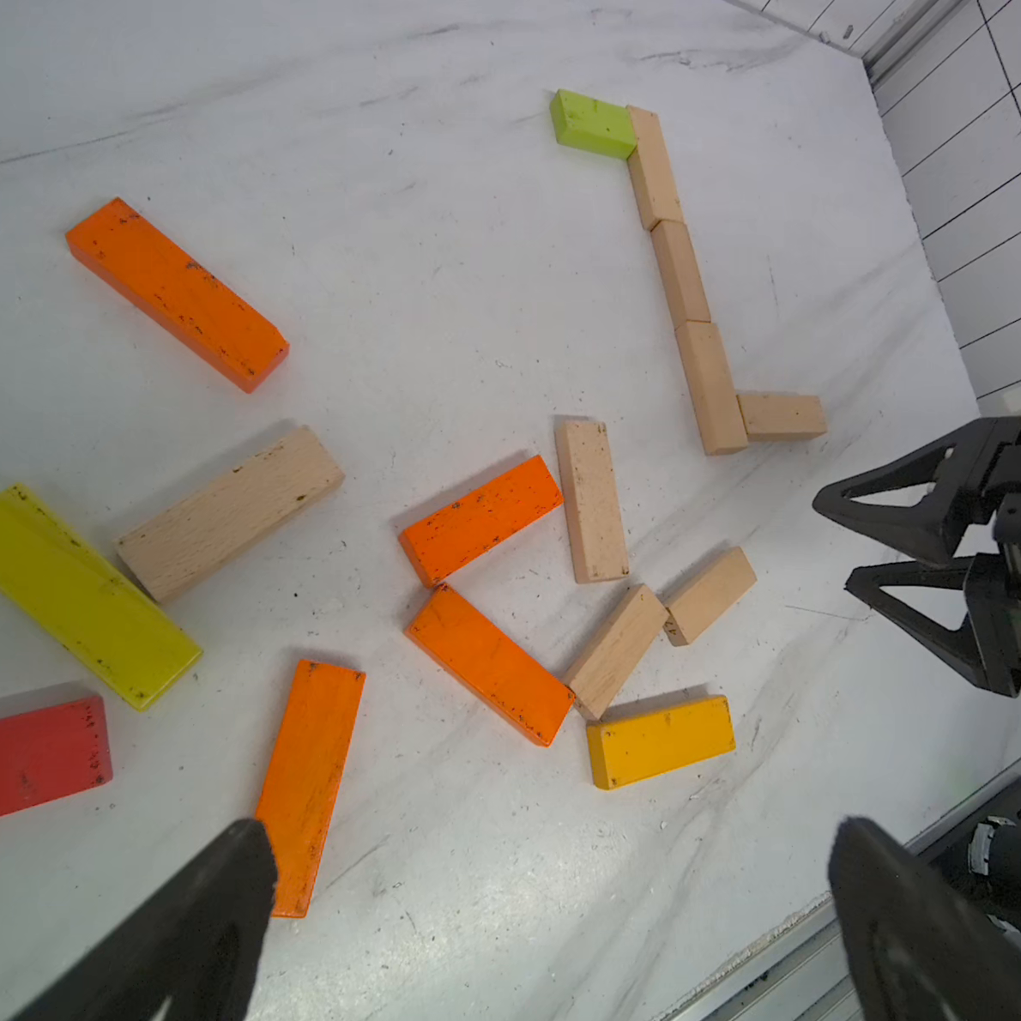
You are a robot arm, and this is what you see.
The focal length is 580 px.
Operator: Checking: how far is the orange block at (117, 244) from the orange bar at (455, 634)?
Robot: ~21.8 centimetres
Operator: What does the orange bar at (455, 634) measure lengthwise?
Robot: ~8.9 centimetres
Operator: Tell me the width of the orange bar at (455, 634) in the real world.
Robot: ~3.0 centimetres
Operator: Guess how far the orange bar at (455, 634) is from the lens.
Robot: ~27.8 centimetres
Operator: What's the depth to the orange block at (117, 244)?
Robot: ~24.8 centimetres
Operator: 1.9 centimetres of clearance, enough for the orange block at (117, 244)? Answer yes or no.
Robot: No
